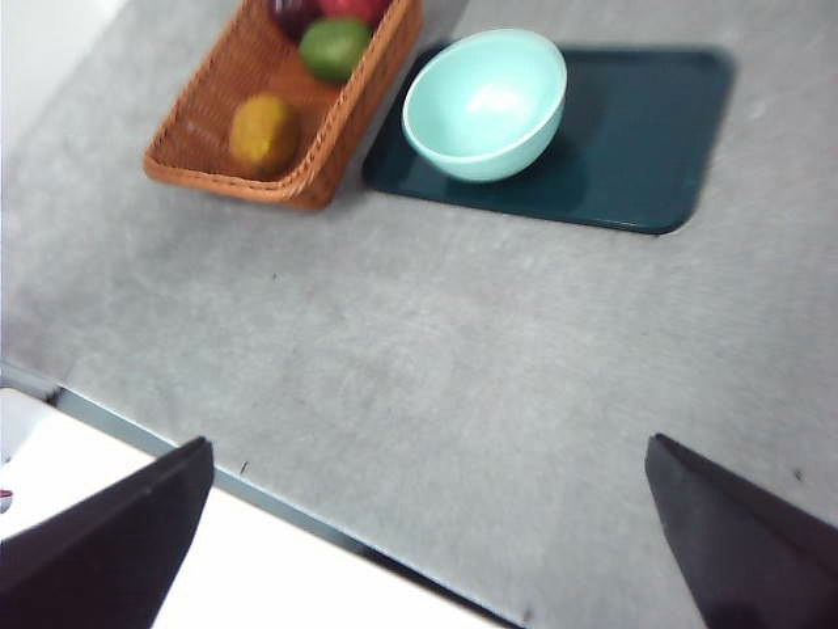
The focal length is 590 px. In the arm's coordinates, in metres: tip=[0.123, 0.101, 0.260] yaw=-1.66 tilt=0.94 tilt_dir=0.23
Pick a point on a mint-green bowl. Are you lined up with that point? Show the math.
Mint-green bowl: pixel (485, 102)
Where the gripper would land, going straight down: (603, 570)
Error right in the picture ≈ -0.045 m
Error up in the picture ≈ 0.346 m
Picture right, in the arm's axes = (cos(yaw), sin(yaw)) = (cos(-1.66), sin(-1.66)) = (-0.089, -0.996)
Picture up, in the arm's axes = (-sin(yaw), cos(yaw)) = (0.996, -0.089)
Move = error right · picture right + error up · picture up = -0.045 · (-0.089, -0.996) + 0.346 · (0.996, -0.089) = (0.349, 0.014) m
Goal = tip + move = (0.123, 0.101) + (0.349, 0.014) = (0.472, 0.115) m
Distance to move = √(0.349² + 0.014²) = 0.349 m
Lined up (within 0.02 m)? 0.349 ≥ 0.02, so no
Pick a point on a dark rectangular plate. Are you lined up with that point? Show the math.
Dark rectangular plate: pixel (642, 144)
Where the gripper would land, going straight down: (603, 570)
Error right in the picture ≈ 0.064 m
Error up in the picture ≈ 0.278 m
Picture right, in the arm's axes = (cos(yaw), sin(yaw)) = (cos(-1.66), sin(-1.66)) = (-0.089, -0.996)
Picture up, in the arm's axes = (-sin(yaw), cos(yaw)) = (0.996, -0.089)
Move = error right · picture right + error up · picture up = 0.064 · (-0.089, -0.996) + 0.278 · (0.996, -0.089) = (0.271, -0.088) m
Goal = tip + move = (0.123, 0.101) + (0.271, -0.088) = (0.394, 0.013) m
Distance to move = √(0.271² + (-0.088)²) = 0.285 m
Lined up (within 0.02 m)? 0.285 ≥ 0.02, so no
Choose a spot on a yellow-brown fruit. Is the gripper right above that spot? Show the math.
Yellow-brown fruit: pixel (262, 131)
Where the gripper would land, going straight down: (603, 570)
Error right in the picture ≈ -0.228 m
Error up in the picture ≈ 0.340 m
Picture right, in the arm's axes = (cos(yaw), sin(yaw)) = (cos(-1.66), sin(-1.66)) = (-0.089, -0.996)
Picture up, in the arm's axes = (-sin(yaw), cos(yaw)) = (0.996, -0.089)
Move = error right · picture right + error up · picture up = -0.228 · (-0.089, -0.996) + 0.340 · (0.996, -0.089) = (0.359, 0.197) m
Goal = tip + move = (0.123, 0.101) + (0.359, 0.197) = (0.482, 0.298) m
Distance to move = √(0.359² + 0.197²) = 0.409 m
Lined up (within 0.02 m)? 0.409 ≥ 0.02, so no
